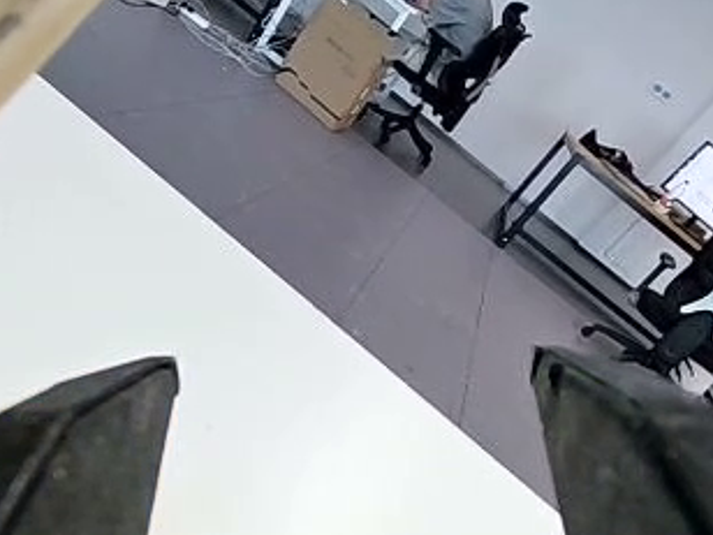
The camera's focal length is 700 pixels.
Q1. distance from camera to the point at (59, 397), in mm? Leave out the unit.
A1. 79

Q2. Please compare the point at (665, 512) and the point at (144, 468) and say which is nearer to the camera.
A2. point at (665, 512)

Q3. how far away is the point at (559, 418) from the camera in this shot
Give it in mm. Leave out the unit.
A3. 89

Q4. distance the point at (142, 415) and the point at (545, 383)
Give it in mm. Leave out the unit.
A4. 54

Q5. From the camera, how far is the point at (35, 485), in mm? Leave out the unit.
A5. 65

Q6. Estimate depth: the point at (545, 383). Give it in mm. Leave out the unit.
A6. 95

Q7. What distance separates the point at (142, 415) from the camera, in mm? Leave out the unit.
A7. 89

